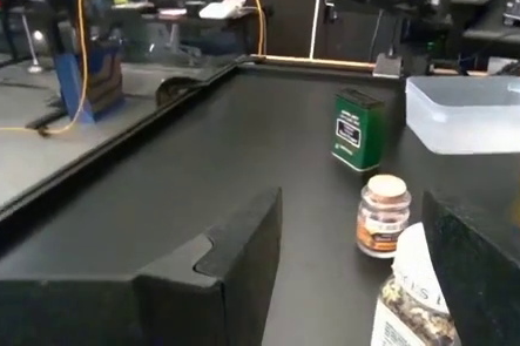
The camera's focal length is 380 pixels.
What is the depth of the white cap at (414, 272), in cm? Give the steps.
Real span ~ 3.5 cm
Endpoints: (402, 232), (424, 305)
Apparent span = sqrt((424 - 402)**2 + (305 - 232)**2) = 76 px
Depth = focal length * real span / apparent span = 380 * 3.5 / 76 = 17.5 cm
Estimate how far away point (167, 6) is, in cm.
237.5
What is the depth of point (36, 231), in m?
0.333
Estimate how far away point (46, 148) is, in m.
2.388
